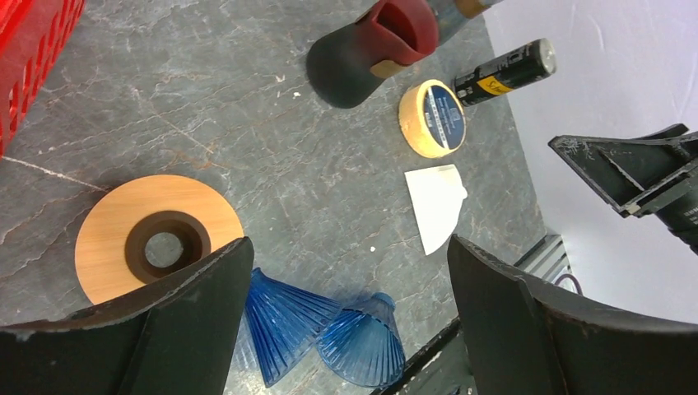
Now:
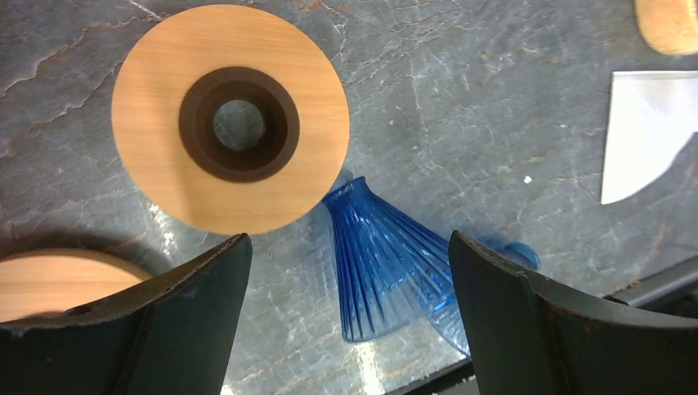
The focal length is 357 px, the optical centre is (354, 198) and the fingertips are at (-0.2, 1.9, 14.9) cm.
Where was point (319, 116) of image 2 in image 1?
[223, 232]
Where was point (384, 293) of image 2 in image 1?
[295, 346]
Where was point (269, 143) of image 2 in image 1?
[188, 257]
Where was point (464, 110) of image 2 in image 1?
[318, 212]
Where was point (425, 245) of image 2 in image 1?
[319, 305]
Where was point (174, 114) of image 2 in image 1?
[121, 249]
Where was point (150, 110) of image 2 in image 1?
[103, 249]
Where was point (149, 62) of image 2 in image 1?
[101, 218]
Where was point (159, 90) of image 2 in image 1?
[109, 235]
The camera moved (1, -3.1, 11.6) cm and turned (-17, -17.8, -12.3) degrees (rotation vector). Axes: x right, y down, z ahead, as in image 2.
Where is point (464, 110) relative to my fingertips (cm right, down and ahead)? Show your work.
In image 1: (318, 212)
Lens distortion: small, but the point shifts too little to triangulate reliably
Depth by eye ≈ 26.2 cm
Right of the camera = (x - centre x) · depth / focal length = (464 - 354) · 26.2 / 357 = 8.1 cm
Down from the camera = (y - centre y) · depth / focal length = (110 - 198) · 26.2 / 357 = -6.5 cm
From the fingertips = (right, down, depth) - fingertips = (8.1, -6.5, 26.2) - (-0.2, 1.9, 14.9) = (8.3, -8.4, 11.3) cm
If I closed now, would that point be between the fingertips? no
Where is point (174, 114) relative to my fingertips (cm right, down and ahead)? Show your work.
In image 1: (121, 249)
Lens distortion: small
Without the rotation = (121, 249) rotated by (17, 17.8, 12.3) degrees = (259, 108)
Disparity in x = 259 - 174 = 85 px
Pixels from centre = 259 - 354 = -95 px
Depth = (focal length · move right - pixels from centre · move ahead) / disparity = (357 · 1 - (-95) · 11.6) / 85 = (357 - (-1102)) / 85 = 1459 / 85 = 17.2 cm
Right of the camera = (x - centre x) · depth / focal length = (174 - 354) · 17.2 / 357 = -8.7 cm
Down from the camera = (y - centre y) · depth / focal length = (114 - 198) · 17.2 / 357 = -4.0 cm
From the fingertips = (right, down, depth) - fingertips = (-8.7, -4.0, 17.2) - (-0.2, 1.9, 14.9) = (-8.5, -5.9, 2.3) cm
If I closed now, would that point be between the fingertips? no
